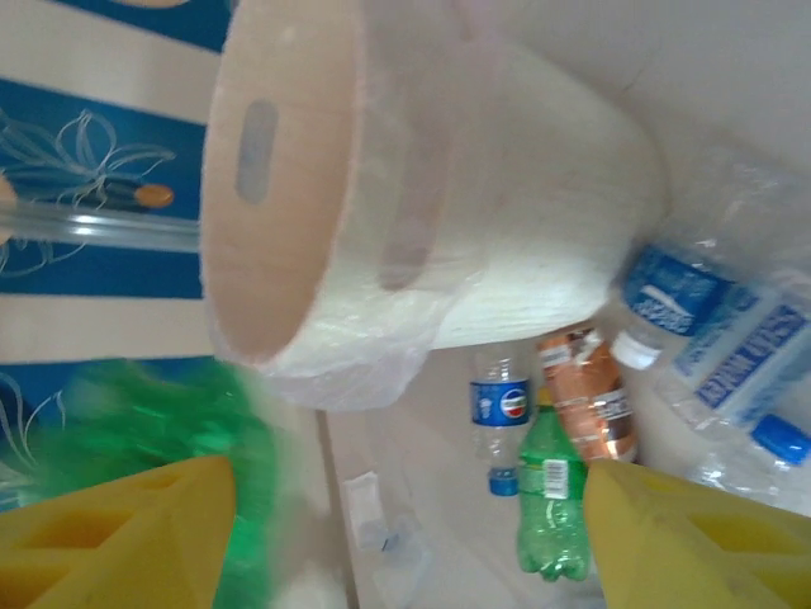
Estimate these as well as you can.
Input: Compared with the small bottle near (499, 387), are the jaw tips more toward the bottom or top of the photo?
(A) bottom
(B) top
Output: (A) bottom
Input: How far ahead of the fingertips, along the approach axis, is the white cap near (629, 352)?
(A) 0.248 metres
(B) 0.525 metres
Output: (A) 0.248 metres
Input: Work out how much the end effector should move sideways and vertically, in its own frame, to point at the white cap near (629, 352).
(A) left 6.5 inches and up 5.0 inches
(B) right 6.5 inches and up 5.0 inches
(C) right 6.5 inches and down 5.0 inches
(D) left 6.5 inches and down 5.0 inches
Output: (C) right 6.5 inches and down 5.0 inches
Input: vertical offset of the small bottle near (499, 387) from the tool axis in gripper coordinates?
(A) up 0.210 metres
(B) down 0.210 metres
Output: (B) down 0.210 metres
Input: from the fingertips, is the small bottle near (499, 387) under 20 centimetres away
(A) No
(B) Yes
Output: (A) No
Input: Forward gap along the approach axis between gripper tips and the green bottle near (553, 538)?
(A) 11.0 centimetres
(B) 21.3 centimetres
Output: (B) 21.3 centimetres
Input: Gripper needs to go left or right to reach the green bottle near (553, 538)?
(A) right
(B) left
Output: (A) right
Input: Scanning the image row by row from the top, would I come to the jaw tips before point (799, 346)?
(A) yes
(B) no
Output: (B) no
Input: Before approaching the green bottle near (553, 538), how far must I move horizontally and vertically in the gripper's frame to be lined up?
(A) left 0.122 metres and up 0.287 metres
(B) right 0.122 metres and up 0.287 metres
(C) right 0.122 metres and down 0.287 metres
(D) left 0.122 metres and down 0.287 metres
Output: (C) right 0.122 metres and down 0.287 metres
